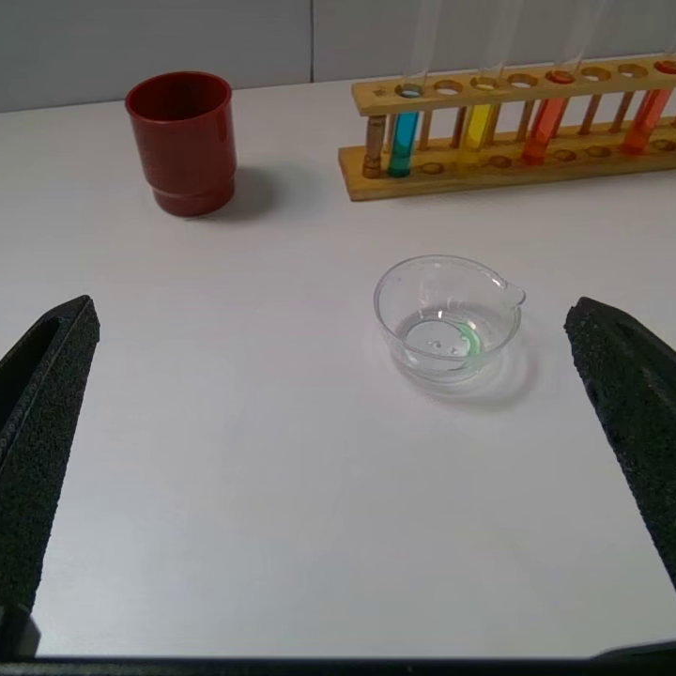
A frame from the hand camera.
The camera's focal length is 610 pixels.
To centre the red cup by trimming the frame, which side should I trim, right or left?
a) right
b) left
a
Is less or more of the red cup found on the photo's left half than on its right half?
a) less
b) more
b
